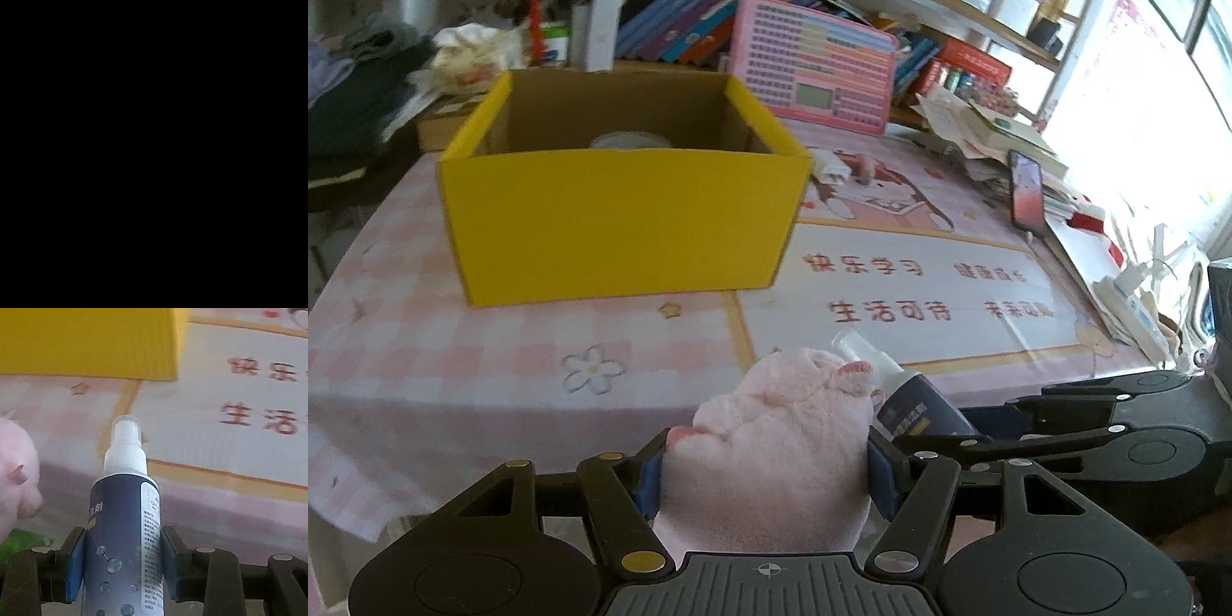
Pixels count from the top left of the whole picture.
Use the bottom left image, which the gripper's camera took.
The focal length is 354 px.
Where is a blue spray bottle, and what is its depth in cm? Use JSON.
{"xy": [127, 543], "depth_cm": 12.4}
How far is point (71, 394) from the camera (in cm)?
32.0
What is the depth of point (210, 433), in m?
0.268
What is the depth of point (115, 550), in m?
0.122
